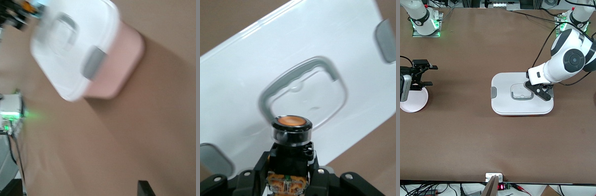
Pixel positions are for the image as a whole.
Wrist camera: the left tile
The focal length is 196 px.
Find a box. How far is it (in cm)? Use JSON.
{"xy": [83, 57], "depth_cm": 42.3}
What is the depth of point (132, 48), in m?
0.459
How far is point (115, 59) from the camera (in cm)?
44.4
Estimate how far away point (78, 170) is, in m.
0.642
